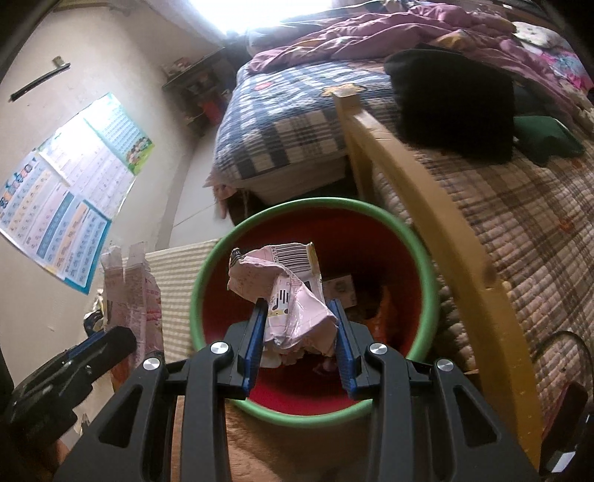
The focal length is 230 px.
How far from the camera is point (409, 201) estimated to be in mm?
184

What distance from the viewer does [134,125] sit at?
109.0 cm

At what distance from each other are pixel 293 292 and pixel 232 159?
34.4 centimetres

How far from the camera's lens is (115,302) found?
10.3 cm

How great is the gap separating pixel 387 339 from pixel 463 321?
11.4cm

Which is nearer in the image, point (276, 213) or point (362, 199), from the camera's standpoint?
point (276, 213)

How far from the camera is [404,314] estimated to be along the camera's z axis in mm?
224

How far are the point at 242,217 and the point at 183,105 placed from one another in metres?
2.202

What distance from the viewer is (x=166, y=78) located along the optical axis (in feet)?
5.146

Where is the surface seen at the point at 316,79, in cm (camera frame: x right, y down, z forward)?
(5.2, -46.5, 49.1)

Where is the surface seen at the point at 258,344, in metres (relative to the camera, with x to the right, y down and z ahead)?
(-0.016, 0.038, 0.086)

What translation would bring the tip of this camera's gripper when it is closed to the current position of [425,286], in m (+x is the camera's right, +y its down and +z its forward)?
(0.103, -0.007, 0.035)

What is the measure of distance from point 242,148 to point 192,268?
0.224 m

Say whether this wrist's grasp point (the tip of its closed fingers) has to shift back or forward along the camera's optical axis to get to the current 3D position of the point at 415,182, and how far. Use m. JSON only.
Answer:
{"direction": "forward", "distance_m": 0.034}

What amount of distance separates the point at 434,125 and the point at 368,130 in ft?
0.600

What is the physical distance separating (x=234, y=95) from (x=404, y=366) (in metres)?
0.976

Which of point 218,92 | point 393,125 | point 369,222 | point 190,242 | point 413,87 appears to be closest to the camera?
point 369,222

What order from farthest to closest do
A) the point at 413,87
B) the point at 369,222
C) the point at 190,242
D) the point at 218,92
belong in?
1. the point at 218,92
2. the point at 190,242
3. the point at 413,87
4. the point at 369,222

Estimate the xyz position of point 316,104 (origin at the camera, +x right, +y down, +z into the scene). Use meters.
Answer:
(0.036, -0.278, 0.370)

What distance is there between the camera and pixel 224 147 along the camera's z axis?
39.4 centimetres

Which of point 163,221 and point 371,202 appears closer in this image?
point 371,202

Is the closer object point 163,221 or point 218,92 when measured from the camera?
point 163,221

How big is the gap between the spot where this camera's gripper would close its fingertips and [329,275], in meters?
0.237

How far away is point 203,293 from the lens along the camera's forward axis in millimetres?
238

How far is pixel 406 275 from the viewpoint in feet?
0.692

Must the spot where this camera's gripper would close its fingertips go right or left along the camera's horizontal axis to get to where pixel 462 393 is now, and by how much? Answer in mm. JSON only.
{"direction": "right", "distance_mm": 54}

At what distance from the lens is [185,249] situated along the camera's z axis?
0.355 m
